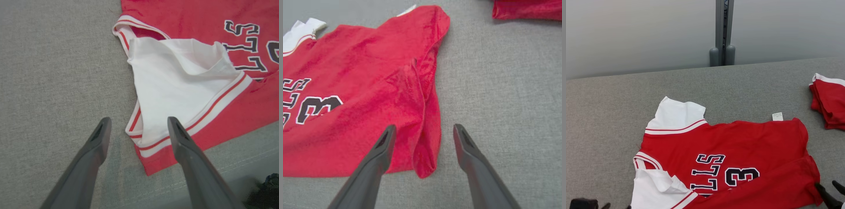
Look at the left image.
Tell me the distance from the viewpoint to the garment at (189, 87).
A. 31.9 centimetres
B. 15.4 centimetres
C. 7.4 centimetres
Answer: B
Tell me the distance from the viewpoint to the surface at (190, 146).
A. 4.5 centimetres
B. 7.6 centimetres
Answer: B
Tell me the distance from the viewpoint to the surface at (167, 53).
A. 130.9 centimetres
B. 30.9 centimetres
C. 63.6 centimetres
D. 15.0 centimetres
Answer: D
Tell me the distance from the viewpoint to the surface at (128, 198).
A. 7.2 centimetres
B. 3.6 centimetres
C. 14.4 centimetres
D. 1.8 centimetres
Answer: C
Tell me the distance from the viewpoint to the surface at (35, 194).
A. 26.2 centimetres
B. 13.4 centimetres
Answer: B
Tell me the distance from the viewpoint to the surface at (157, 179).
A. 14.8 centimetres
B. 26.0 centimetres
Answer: A
